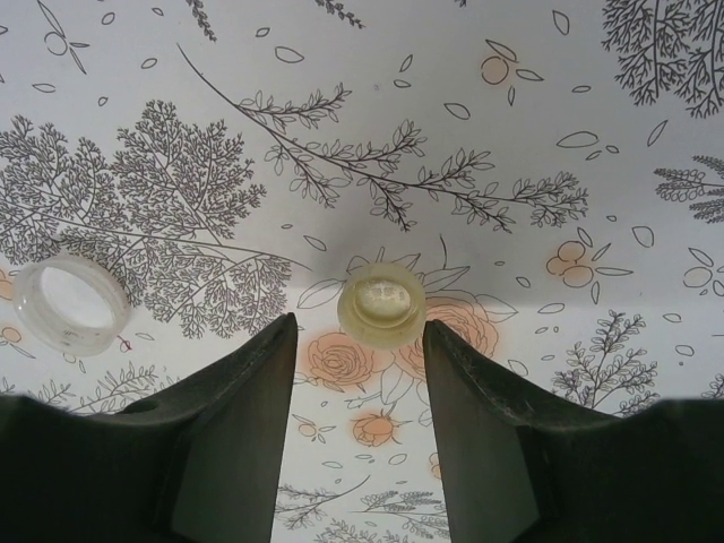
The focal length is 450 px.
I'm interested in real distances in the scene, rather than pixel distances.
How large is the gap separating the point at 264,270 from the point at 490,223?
8.1 cm

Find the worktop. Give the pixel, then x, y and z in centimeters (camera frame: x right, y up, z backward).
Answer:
(509, 136), at (4.3, 3.9, -13.1)

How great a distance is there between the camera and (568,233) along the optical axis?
0.14 metres

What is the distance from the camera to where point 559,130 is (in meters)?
0.13

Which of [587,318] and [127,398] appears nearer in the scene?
[587,318]

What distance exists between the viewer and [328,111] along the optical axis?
0.13m

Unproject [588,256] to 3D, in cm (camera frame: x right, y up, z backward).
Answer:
(7.3, 0.4, -14.5)

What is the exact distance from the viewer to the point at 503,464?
0.06m

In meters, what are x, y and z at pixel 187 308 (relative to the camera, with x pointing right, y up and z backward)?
(-0.070, -0.015, -0.175)

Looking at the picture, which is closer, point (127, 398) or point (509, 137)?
point (509, 137)

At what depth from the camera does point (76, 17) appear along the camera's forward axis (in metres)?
0.13

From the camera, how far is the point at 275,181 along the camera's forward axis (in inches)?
5.76

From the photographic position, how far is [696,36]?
114 mm

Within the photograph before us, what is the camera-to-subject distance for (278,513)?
22.8cm

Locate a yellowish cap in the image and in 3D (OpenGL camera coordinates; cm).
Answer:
(382, 306), at (0.6, -1.2, -14.3)

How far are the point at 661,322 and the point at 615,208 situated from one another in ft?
0.15

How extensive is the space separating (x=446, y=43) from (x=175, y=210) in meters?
0.10

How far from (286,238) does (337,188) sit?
26mm

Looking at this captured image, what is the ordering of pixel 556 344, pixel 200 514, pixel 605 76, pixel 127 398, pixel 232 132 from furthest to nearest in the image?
pixel 127 398 > pixel 556 344 > pixel 232 132 > pixel 605 76 > pixel 200 514
